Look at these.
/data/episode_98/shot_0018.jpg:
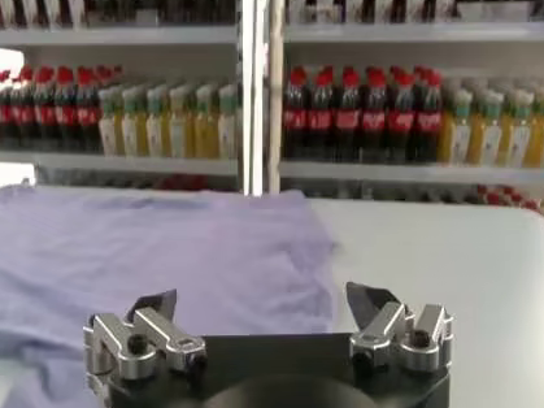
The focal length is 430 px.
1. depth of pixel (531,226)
Around 17 inches
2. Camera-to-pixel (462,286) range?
Around 14 inches
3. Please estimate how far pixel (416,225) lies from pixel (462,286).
Around 4 inches
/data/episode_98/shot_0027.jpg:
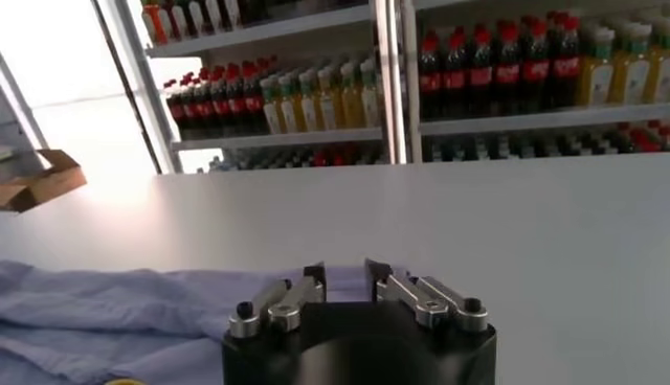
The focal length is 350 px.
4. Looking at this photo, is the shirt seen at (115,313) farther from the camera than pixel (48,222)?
No
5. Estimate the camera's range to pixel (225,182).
Around 27 inches
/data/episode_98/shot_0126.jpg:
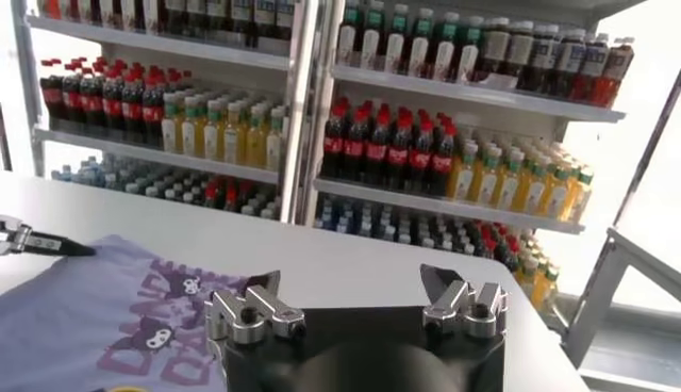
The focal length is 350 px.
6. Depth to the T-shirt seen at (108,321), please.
Around 14 inches
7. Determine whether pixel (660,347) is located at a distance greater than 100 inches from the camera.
No
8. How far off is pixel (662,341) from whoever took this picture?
Around 69 inches
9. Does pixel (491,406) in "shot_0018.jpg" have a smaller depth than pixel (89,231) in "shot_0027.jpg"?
Yes
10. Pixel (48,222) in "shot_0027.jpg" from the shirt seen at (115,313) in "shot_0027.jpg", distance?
Around 18 inches
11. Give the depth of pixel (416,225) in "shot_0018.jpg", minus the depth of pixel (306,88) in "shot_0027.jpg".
-28 inches
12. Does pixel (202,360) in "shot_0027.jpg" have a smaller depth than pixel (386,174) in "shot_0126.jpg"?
Yes
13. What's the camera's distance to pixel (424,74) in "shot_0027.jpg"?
Around 40 inches
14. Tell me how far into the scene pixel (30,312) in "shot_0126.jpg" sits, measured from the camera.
Around 14 inches
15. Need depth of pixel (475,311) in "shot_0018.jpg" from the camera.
Around 13 inches
